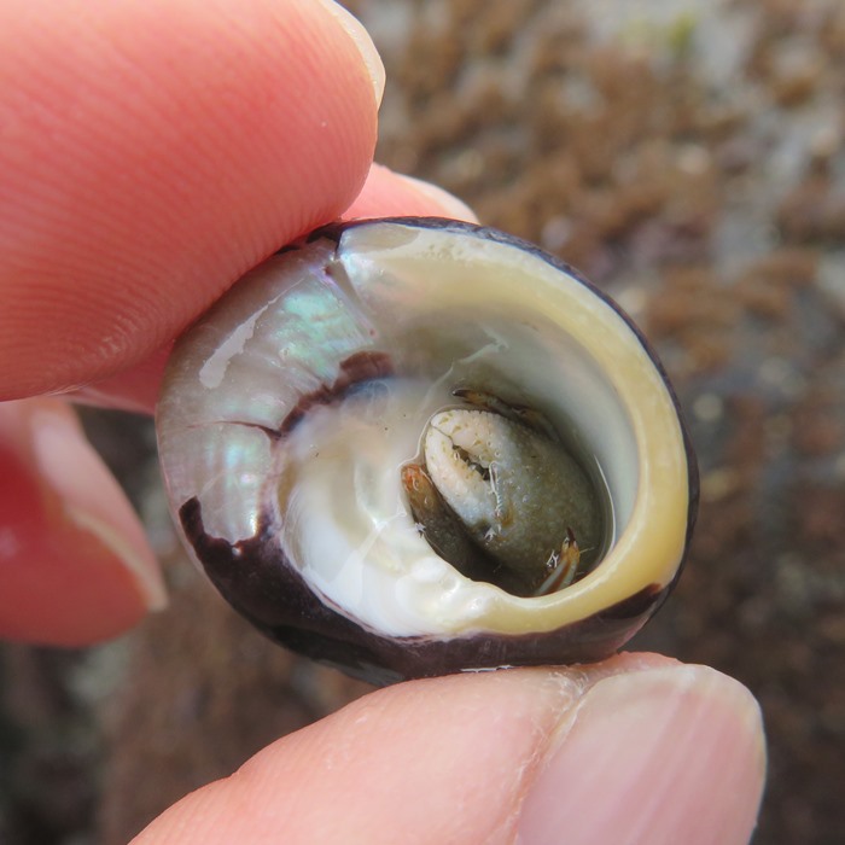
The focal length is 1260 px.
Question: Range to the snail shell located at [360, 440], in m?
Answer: 0.058 m

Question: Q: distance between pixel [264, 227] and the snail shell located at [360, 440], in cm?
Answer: 1.1 cm

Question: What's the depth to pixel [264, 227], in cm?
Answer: 5.7 cm

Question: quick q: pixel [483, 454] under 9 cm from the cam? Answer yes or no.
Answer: yes

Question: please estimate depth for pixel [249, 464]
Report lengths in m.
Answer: 0.055 m

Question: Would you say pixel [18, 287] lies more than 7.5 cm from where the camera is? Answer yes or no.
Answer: no

